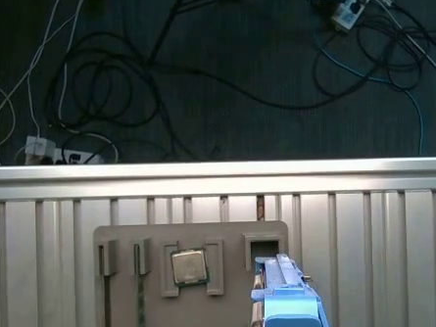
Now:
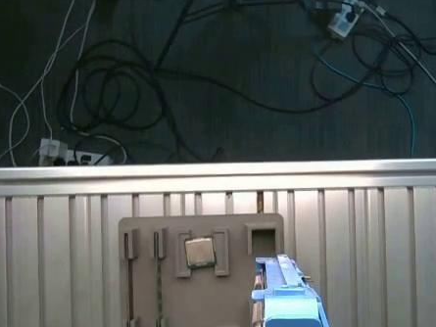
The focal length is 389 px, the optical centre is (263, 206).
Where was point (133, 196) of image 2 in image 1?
[111, 201]
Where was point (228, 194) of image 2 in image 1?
[223, 198]
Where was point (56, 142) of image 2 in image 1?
[43, 140]
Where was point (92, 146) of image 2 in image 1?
[81, 144]
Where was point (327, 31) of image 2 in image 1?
[331, 23]
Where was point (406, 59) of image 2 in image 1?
[413, 52]
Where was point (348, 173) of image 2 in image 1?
[361, 174]
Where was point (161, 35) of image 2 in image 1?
[155, 27]
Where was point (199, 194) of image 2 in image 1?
[189, 198]
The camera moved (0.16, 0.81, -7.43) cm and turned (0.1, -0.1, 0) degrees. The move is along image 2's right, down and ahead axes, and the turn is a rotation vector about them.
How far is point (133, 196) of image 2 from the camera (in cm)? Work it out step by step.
Match in image 1: (111, 201)
Lens distortion: small
Corrected for the turn = (111, 201) rotated by (-0.1, 0.1, 0) degrees = (112, 202)
Disparity in x = 112 - 133 = -21 px
Pixels from centre = 112 - 263 = -151 px
Depth = (focal length * move right - pixels from centre * move ahead) / disparity = (389 * 0.16 - (-151) * (-7.43)) / (-21) = (62.24 - 1121.93) / (-21) = -1059.69 / (-21) = 50.5 cm
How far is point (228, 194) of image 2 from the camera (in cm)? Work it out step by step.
Match in image 1: (223, 198)
Lens distortion: small
Corrected for the turn = (223, 198) rotated by (-0.1, 0.1, 0) degrees = (224, 199)
Disparity in y = 199 - 194 = 5 px, too small to triangulate
Estimated depth: about 50.4 cm
